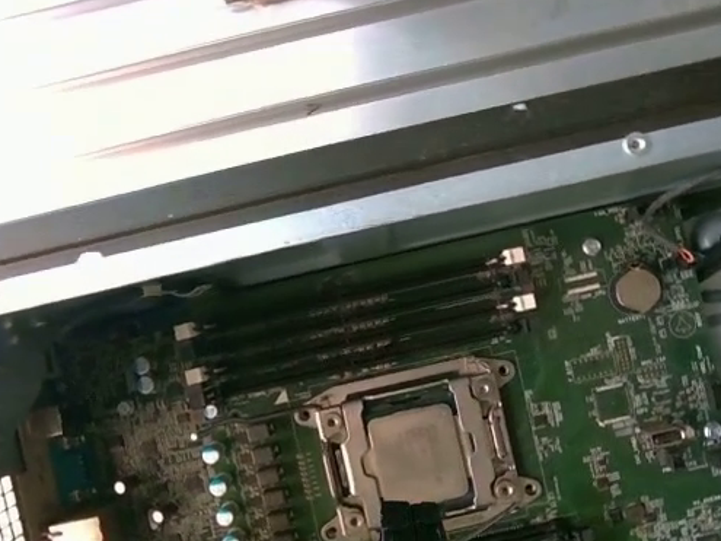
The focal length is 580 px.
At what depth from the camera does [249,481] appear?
263 millimetres

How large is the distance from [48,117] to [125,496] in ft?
0.644

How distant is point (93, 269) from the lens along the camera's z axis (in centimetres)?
12.2

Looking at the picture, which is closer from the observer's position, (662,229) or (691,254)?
(691,254)

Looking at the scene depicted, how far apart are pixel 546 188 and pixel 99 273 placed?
0.095 metres

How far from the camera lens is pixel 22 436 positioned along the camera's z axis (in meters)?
0.241

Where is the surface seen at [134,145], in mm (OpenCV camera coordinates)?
(-116, -64, 303)

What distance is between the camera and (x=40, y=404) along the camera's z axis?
9.74 inches

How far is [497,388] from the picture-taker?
25.6 centimetres

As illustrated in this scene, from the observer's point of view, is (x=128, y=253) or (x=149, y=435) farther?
(x=149, y=435)

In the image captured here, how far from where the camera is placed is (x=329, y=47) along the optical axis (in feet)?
0.988

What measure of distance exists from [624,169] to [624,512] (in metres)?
0.201

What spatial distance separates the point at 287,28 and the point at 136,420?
20.8 cm

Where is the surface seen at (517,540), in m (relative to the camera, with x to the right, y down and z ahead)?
(0.071, 0.122, 0.252)

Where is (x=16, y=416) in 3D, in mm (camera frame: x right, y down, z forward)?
(-129, 55, 215)

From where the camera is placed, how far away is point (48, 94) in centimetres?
30.7

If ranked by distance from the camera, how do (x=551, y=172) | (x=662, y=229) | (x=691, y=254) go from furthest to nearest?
(x=662, y=229), (x=691, y=254), (x=551, y=172)

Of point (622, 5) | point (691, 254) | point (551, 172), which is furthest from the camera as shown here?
point (622, 5)

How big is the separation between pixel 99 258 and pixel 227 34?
21.8 cm

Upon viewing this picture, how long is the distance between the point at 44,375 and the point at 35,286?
0.126 meters

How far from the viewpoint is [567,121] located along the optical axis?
0.118m

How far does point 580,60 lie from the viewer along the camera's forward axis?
295 mm

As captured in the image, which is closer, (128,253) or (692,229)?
(128,253)
